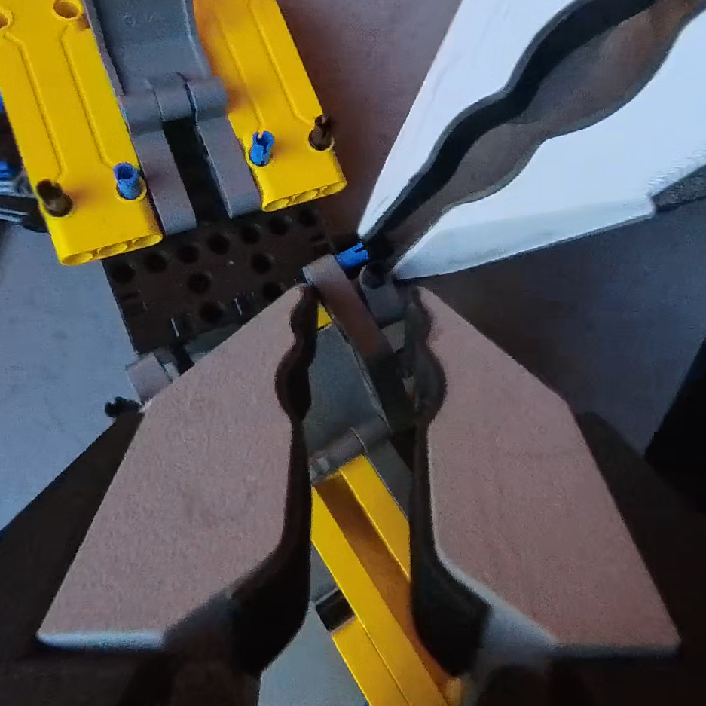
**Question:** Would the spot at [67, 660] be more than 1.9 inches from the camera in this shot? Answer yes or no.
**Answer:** Yes

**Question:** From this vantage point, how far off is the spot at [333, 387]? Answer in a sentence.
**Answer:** The depth of the spot at [333, 387] is 6.1 inches.

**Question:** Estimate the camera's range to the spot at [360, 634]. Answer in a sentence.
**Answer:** The picture puts the spot at [360, 634] at a depth of 5.7 inches.

